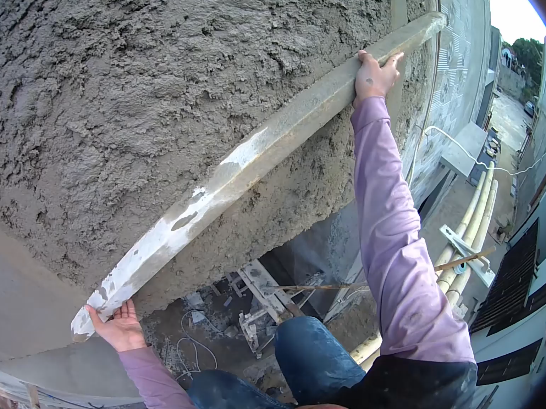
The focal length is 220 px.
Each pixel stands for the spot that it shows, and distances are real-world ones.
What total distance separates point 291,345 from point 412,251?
0.40 metres

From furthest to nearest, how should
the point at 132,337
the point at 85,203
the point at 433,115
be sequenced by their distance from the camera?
the point at 433,115
the point at 132,337
the point at 85,203

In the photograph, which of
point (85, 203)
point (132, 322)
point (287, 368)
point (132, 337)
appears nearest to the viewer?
point (85, 203)

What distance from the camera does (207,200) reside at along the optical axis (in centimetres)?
29.4

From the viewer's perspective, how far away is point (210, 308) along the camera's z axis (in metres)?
3.43

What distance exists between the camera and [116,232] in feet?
0.94

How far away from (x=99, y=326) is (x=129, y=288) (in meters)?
0.12

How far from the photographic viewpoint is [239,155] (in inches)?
12.02

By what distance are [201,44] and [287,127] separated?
0.16m

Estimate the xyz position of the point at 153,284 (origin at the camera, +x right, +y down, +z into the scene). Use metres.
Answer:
(-0.267, 0.184, 0.419)

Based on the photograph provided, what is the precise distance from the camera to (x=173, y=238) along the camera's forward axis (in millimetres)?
300

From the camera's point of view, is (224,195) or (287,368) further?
(287,368)

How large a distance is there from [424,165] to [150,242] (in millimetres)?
1427

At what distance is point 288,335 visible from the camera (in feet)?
1.67

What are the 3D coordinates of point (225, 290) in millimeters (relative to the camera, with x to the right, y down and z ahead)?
(-824, 1554, 3651)

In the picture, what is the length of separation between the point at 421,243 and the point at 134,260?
47.1cm

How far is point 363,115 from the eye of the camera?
0.991 ft

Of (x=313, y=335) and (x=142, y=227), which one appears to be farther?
(x=313, y=335)

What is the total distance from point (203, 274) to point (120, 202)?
11.59 inches

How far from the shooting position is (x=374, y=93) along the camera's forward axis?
28.1cm

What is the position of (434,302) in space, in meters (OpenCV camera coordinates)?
(0.209, 0.124, 0.201)

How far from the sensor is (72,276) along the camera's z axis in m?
0.28

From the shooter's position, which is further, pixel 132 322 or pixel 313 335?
pixel 313 335
